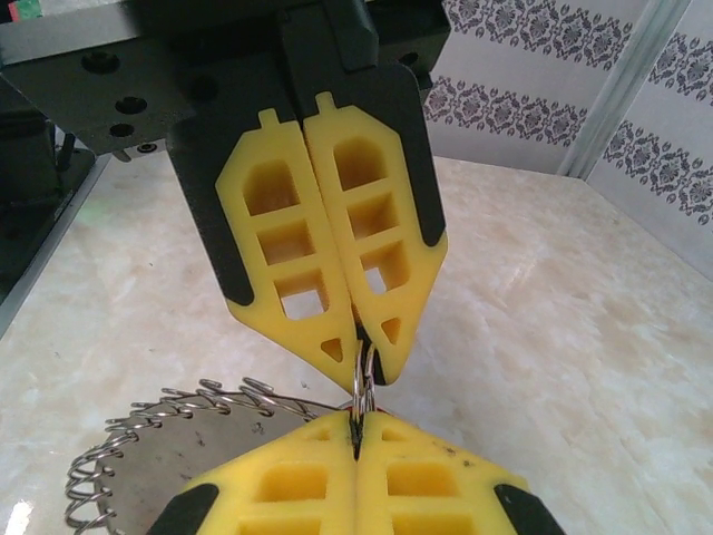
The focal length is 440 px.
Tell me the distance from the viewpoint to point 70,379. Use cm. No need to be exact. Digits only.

24

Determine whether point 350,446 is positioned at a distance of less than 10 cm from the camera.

Yes

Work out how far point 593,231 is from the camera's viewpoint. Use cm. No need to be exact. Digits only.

59

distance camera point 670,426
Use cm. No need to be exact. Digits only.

32

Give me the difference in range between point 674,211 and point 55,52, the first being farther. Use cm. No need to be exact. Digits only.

56

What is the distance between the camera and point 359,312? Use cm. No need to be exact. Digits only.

10

